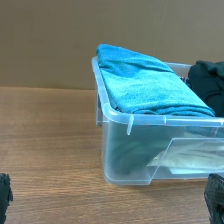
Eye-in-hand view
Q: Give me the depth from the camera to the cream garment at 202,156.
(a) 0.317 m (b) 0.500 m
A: a
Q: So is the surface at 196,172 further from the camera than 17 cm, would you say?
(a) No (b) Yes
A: b
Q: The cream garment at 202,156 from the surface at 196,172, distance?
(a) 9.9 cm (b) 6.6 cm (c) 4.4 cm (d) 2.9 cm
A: c
